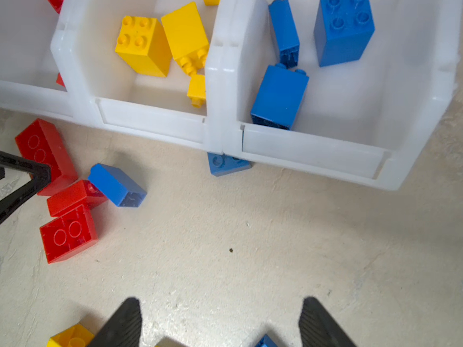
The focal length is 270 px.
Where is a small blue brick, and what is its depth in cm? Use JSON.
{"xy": [107, 177], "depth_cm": 22.4}
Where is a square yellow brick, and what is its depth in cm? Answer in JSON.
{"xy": [141, 41], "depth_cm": 22.0}
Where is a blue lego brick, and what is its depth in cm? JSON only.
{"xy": [343, 31], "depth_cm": 18.8}
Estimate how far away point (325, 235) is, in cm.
20.9
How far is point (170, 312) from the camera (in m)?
0.227
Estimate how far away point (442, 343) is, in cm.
18.2
